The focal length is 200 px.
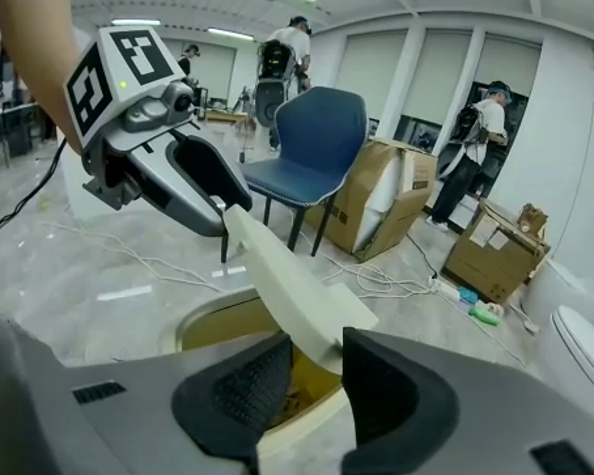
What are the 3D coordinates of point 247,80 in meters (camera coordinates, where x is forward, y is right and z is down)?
(5.057, -1.594, -4.752)

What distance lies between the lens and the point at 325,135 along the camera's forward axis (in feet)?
2.837

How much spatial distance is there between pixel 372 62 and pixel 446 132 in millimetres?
1998

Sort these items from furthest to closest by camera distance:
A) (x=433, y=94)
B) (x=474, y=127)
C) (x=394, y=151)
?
1. (x=433, y=94)
2. (x=474, y=127)
3. (x=394, y=151)

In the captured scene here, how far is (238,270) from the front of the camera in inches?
36.39

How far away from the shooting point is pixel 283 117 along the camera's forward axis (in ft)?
2.960

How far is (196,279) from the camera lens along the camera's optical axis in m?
0.821

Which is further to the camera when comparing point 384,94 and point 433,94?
point 384,94

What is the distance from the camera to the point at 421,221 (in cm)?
200.2

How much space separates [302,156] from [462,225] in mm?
2225

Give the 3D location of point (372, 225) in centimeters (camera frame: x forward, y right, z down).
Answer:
(98.4, 39.1, -6.1)

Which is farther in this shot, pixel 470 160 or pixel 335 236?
pixel 470 160

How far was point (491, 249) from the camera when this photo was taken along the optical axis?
890 mm

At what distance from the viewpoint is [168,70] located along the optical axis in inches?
5.32

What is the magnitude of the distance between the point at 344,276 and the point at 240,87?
6.595 meters

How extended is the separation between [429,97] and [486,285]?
264.7 centimetres

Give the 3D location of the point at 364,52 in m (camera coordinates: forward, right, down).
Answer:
(2.710, 1.164, -3.420)

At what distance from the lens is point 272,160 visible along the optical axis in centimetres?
94.8

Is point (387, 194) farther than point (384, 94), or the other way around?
point (384, 94)

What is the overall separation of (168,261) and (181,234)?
21.3cm

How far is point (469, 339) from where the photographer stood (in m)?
0.757

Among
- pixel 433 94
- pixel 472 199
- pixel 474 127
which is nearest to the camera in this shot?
pixel 474 127

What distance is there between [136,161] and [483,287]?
5.377 feet
